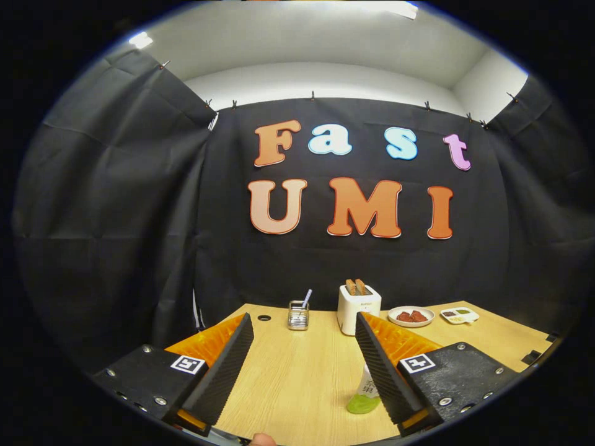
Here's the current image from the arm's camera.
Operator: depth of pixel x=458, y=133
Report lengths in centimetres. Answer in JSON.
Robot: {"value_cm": 87.8}
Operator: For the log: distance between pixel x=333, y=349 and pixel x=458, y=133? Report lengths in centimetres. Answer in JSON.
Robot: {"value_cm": 149.9}
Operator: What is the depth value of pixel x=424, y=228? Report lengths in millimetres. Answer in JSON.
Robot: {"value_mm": 834}
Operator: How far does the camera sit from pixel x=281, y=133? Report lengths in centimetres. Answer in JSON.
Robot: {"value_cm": 102.5}
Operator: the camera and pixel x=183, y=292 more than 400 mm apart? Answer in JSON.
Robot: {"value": true}
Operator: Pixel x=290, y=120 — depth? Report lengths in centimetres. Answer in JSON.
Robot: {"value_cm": 103.3}
